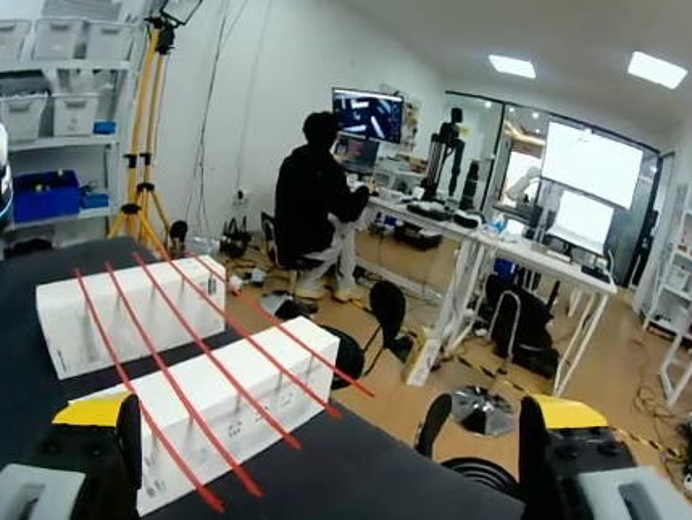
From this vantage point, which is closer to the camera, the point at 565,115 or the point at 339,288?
the point at 339,288

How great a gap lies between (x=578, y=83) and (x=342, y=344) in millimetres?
4518

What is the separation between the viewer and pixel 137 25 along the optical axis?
126.1cm

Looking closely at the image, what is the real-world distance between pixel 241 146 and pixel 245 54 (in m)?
0.844

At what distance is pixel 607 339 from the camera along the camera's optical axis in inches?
93.48

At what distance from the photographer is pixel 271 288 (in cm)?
229.7

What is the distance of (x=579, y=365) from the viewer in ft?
6.403

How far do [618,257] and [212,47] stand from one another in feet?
19.485

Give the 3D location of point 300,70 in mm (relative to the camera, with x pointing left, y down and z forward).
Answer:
(435, -1891, 2997)

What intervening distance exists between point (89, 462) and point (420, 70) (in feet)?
18.814

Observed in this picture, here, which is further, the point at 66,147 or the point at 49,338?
the point at 66,147

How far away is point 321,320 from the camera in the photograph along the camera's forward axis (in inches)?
81.79

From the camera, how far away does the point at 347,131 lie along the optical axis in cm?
255.9

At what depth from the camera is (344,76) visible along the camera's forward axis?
3.516 meters

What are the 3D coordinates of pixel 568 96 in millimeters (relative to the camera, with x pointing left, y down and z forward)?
(-3406, -2438, 3889)

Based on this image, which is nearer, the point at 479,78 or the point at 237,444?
the point at 237,444

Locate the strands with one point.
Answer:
[179,393]

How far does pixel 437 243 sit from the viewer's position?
13.879ft
